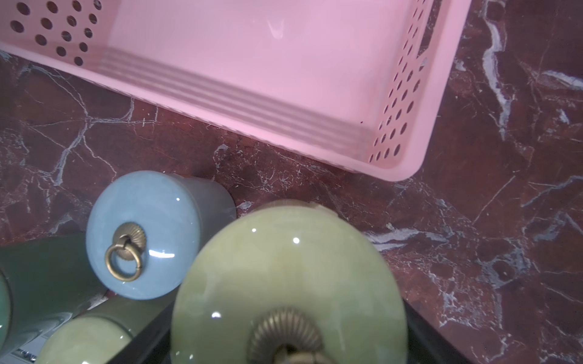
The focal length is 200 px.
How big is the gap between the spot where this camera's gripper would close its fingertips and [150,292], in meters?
0.096

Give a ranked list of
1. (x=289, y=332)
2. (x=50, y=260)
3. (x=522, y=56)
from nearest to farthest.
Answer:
(x=289, y=332)
(x=50, y=260)
(x=522, y=56)

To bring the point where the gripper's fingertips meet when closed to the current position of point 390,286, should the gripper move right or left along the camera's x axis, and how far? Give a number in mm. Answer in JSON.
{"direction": "right", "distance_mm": 34}

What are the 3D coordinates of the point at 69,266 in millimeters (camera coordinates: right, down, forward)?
(-201, 76, 190)

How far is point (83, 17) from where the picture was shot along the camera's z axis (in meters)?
0.207

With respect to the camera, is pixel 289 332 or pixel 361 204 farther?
pixel 361 204

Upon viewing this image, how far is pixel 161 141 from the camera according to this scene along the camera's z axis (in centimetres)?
22.9

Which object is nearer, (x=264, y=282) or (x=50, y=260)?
(x=264, y=282)

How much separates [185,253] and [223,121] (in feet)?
0.276

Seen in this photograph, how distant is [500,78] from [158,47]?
0.365 meters

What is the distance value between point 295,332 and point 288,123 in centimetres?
18.6

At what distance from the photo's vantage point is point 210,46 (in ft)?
0.746

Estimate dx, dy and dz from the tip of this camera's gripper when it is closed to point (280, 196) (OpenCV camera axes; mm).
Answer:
(-7, -34, 122)

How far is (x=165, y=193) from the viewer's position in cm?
13.4

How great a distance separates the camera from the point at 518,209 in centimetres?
20.0

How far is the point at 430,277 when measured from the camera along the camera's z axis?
0.203 m

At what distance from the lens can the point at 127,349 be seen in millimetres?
60

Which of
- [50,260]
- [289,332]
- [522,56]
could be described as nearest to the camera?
[289,332]

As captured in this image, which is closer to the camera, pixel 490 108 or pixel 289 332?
pixel 289 332

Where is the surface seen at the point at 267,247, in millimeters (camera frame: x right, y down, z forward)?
(-6, 20, 66)

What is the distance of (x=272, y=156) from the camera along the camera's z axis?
0.219 metres

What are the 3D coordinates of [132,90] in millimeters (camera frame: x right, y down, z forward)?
(-109, -58, 144)

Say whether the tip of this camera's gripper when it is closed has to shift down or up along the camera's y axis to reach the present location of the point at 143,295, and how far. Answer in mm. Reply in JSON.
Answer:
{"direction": "down", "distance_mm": 20}

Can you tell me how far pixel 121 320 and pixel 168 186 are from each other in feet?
0.310

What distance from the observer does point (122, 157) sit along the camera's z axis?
0.232m

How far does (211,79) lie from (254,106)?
56 millimetres

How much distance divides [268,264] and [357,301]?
0.030 metres
